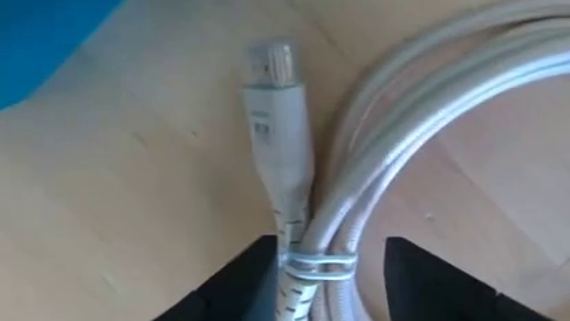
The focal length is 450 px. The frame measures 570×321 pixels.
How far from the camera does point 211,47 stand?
0.12m

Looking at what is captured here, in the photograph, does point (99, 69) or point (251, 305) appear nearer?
point (251, 305)

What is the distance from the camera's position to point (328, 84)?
122mm

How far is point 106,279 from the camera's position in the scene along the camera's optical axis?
13.7 cm

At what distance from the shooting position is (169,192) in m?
0.13

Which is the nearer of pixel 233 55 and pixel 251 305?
pixel 251 305

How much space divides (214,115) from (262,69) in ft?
0.07

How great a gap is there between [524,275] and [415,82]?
0.226 feet

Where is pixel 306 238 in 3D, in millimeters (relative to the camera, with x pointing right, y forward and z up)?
(5, 113, -20)

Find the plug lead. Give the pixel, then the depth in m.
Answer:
(295, 231), 0.116 m

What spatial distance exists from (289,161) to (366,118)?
0.03 metres

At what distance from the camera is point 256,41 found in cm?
12.0

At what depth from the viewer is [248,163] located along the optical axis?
128 mm

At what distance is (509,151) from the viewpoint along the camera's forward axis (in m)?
0.12

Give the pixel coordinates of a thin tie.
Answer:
[317,264]

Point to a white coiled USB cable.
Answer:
(502, 140)

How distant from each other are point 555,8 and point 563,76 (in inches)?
0.71

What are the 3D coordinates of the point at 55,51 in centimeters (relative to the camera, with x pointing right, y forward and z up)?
(-6.0, 11.9, 2.9)

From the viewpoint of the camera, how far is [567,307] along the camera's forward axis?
135 mm
